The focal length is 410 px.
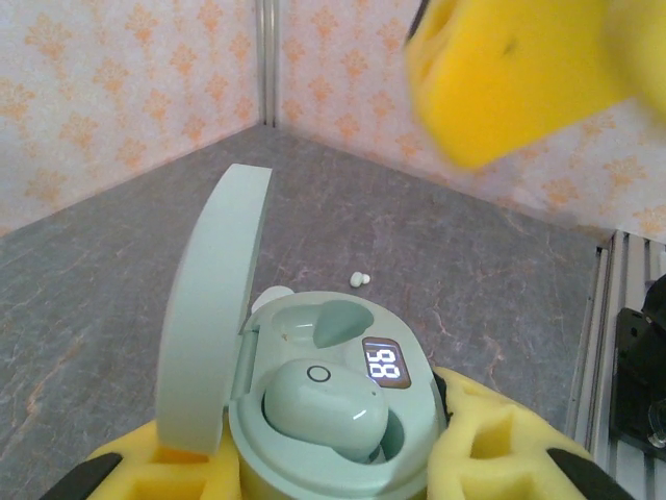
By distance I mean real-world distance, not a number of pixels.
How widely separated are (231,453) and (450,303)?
1.586 feet

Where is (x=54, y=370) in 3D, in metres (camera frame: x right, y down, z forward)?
(-0.270, 0.118, 0.400)

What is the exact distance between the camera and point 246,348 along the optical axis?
83mm

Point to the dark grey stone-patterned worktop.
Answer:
(501, 282)

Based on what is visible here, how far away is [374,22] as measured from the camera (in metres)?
0.727

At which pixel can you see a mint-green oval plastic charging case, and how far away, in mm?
[333,473], 60 mm

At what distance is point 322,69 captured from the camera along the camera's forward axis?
2.717ft

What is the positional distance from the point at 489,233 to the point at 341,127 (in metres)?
0.398

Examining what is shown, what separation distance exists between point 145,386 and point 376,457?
0.385 meters

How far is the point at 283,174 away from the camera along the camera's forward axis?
74.2cm

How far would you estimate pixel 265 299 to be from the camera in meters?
0.462

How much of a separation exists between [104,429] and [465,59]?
40.8 centimetres

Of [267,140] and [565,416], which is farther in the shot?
[267,140]

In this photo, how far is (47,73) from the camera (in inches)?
21.35

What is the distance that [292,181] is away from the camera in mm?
724

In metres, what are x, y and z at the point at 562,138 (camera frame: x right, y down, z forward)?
(0.381, -0.183, 0.659)

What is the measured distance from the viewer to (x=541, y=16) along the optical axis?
0.078 m

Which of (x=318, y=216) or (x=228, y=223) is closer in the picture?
(x=228, y=223)

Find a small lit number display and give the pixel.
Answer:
(385, 365)

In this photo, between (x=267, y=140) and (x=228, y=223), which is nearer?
(x=228, y=223)
